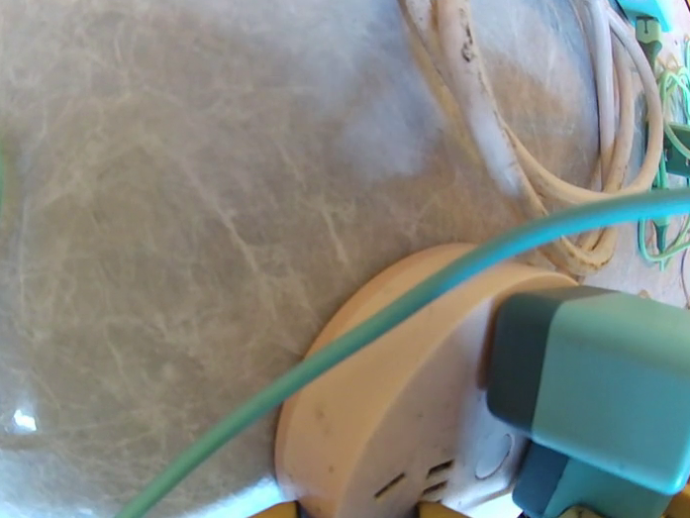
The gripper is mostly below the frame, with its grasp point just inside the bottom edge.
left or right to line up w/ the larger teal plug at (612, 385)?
right
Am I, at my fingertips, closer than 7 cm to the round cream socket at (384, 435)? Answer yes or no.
yes
